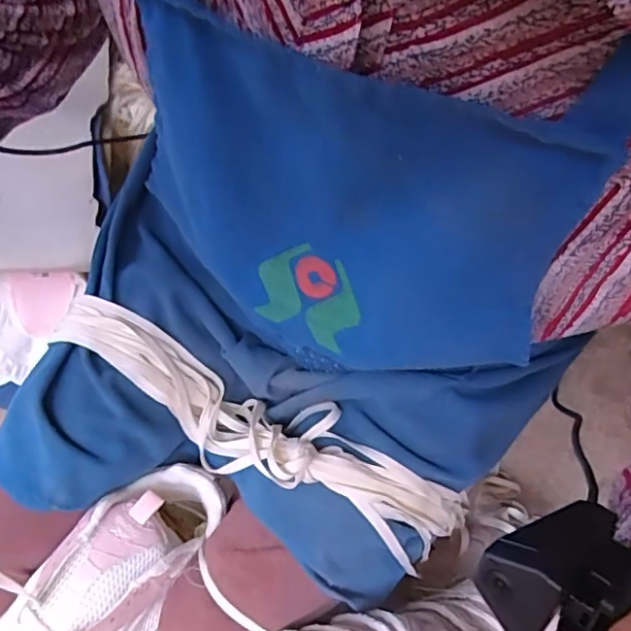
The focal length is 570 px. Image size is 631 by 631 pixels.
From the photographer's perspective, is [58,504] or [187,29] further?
[58,504]

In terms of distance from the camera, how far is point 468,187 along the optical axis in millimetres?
234

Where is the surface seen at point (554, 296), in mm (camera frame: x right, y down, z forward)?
(118, -9, 282)

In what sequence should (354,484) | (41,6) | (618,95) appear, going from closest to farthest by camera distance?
(618,95), (41,6), (354,484)

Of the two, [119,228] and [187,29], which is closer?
[187,29]

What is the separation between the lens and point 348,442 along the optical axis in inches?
16.61

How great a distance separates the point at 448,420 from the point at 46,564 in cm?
31.4

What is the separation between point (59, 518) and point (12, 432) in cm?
7.4

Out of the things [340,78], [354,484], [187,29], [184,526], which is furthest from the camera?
[184,526]

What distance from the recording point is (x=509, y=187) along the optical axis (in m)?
0.23

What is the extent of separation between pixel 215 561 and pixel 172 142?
0.30 metres

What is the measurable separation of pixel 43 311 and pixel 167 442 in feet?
1.41

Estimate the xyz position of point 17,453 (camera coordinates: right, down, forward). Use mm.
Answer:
(-218, 101, 418)

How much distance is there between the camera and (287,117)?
0.806 ft

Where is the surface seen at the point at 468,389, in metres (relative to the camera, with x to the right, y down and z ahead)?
(0.106, 0.052, 0.397)

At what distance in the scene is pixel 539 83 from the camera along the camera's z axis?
20.0cm

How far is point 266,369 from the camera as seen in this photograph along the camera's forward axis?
451 mm

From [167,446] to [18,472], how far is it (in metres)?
0.11

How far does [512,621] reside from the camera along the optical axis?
0.688 ft

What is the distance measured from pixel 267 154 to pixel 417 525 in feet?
1.01

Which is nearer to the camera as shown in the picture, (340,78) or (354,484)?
(340,78)

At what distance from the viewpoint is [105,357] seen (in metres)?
0.43

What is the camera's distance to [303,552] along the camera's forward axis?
1.305 ft
